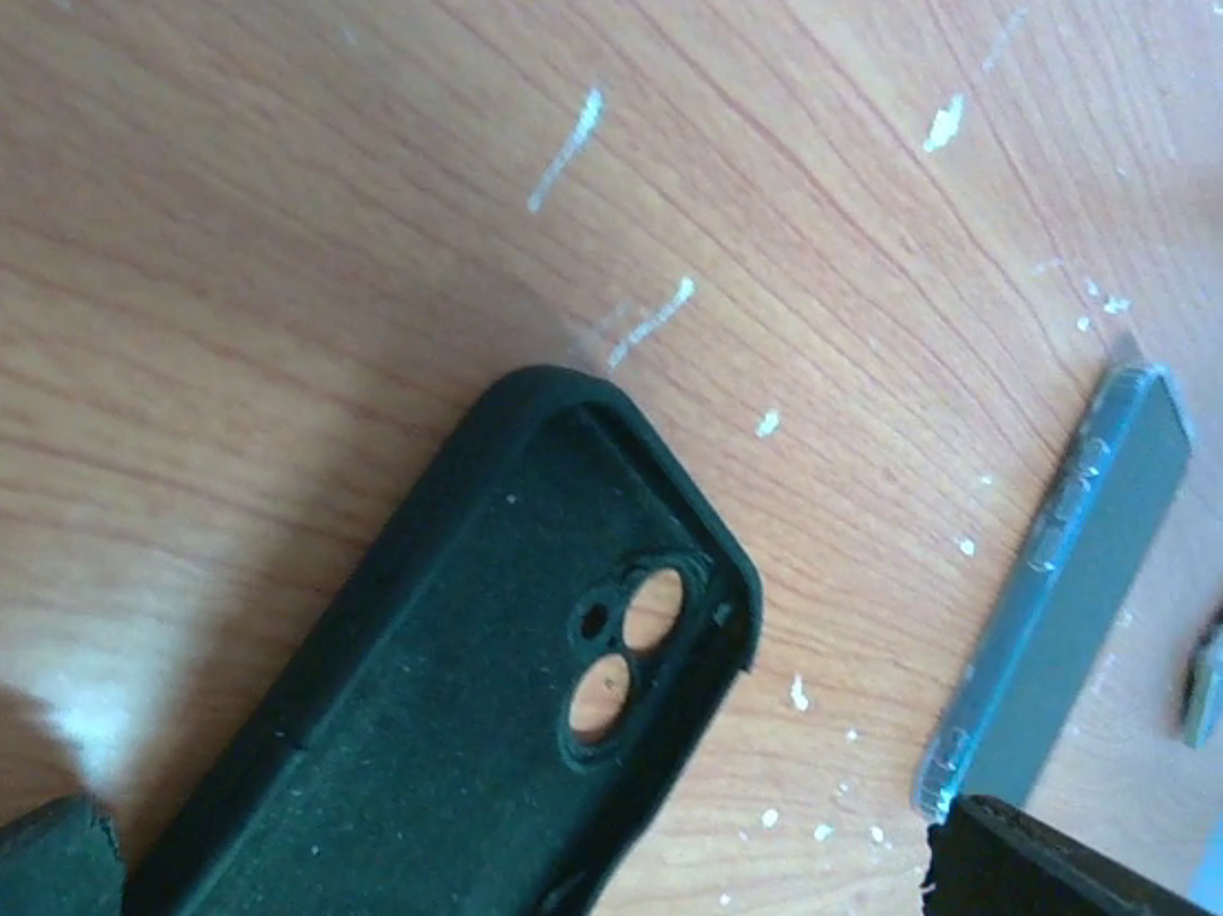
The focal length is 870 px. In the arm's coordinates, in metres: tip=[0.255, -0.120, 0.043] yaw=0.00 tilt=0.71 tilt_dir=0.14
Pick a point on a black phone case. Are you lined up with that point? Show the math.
Black phone case: pixel (391, 859)
Where the gripper would land, going straight down: (381, 736)
Error right in the picture: about 0.000 m
Error up in the picture: about -0.021 m
Picture right, in the arm's axes = (cos(yaw), sin(yaw)) = (cos(0.00), sin(0.00)) = (1.000, 0.000)
Picture up, in the arm's axes = (-sin(yaw), cos(yaw)) = (0.000, 1.000)
Move = error right * picture right + error up * picture up = 0.000 * (1.000, 0.000) + (-0.021) * (0.000, 1.000) = (0.000, -0.021) m
New position = tip + move = (0.255, -0.120) + (0.000, -0.021) = (0.255, -0.141) m
Distance to move = sqrt(0.000^2 + (-0.021)^2) = 0.021 m
Lined up (within 0.02 m)? 0.021 >= 0.02, so no
